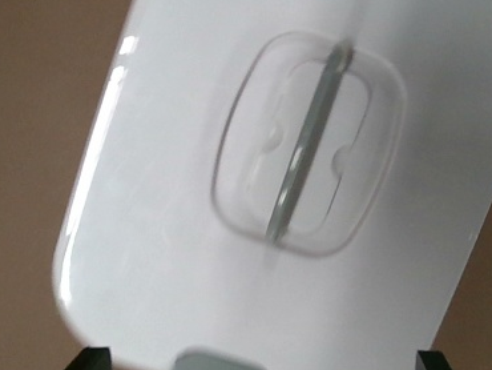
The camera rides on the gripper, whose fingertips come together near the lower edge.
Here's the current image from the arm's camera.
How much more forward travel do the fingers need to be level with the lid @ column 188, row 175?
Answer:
131 mm
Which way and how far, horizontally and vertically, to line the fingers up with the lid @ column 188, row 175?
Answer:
Left: 52 mm / up: 46 mm
